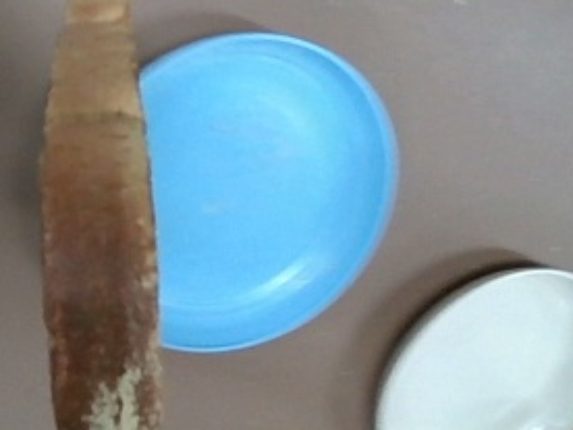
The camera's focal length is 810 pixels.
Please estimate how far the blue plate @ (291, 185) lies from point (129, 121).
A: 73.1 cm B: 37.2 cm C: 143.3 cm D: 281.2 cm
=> B
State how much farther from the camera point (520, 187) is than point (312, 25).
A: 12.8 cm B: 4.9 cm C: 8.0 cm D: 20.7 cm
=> A
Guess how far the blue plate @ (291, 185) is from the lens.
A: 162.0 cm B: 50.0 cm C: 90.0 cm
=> B
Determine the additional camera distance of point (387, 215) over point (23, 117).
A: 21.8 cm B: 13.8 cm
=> B
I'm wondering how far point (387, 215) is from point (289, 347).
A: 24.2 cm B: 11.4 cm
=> B
